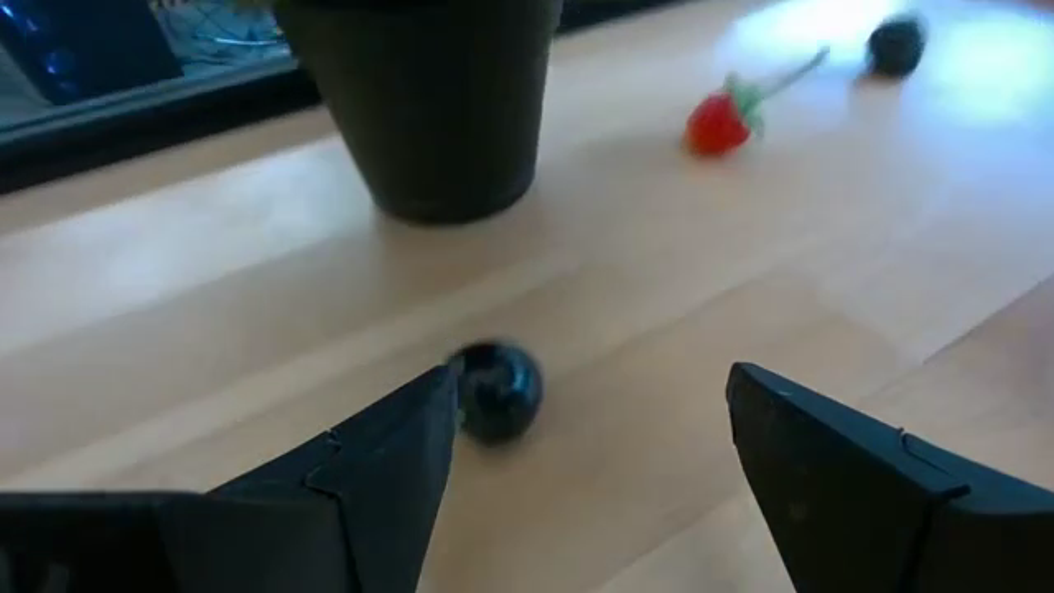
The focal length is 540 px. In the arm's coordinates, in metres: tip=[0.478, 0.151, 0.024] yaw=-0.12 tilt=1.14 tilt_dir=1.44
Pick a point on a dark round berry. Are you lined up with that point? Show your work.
Dark round berry: pixel (493, 392)
Going straight down, the gripper lands at: (573, 451)
Gap right in the image ~ -0.019 m
Gap up in the image ~ 0.011 m
Image right, in the arm's axes = (cos(yaw), sin(yaw)) = (cos(-0.12), sin(-0.12)) = (0.993, -0.120)
Image up, in the arm's axes = (-sin(yaw), cos(yaw)) = (0.120, 0.993)
Move = gap right * image right + gap up * image up = -0.019 * (0.993, -0.120) + 0.011 * (0.120, 0.993) = (-0.018, 0.013) m
Target = tip + move = (0.478, 0.151) + (-0.018, 0.013) = (0.460, 0.164) m
Distance to move = sqrt((-0.018)**2 + 0.013**2) = 0.022 m
Lined up (within 0.02 m)? 0.022 >= 0.02, so no
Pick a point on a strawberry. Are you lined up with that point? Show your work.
Strawberry: pixel (717, 124)
Going straight down, the gripper lands at: (573, 451)
Gap right in the image ~ 0.065 m
Gap up in the image ~ 0.142 m
Image right, in the arm's axes = (cos(yaw), sin(yaw)) = (cos(-0.12), sin(-0.12)) = (0.993, -0.120)
Image up, in the arm's axes = (-sin(yaw), cos(yaw)) = (0.120, 0.993)
Move = gap right * image right + gap up * image up = 0.065 * (0.993, -0.120) + 0.142 * (0.120, 0.993) = (0.082, 0.133) m
Target = tip + move = (0.478, 0.151) + (0.082, 0.133) = (0.560, 0.284) m
Distance to move = sqrt(0.082**2 + 0.133**2) = 0.156 m
Lined up (within 0.02 m)? 0.156 >= 0.02, so no
